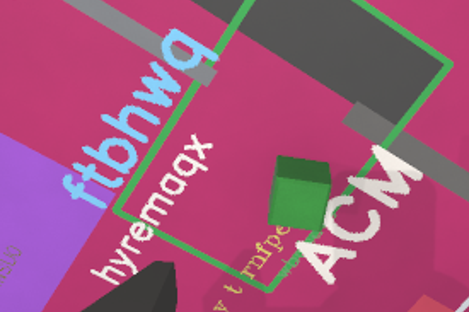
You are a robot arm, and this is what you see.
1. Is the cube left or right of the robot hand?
The answer is left.
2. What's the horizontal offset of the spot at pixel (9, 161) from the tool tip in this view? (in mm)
Estimate: 150 millimeters to the left.
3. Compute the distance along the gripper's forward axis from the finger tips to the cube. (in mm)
About 103 millimeters.
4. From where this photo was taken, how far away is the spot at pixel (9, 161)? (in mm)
278 millimeters or so.
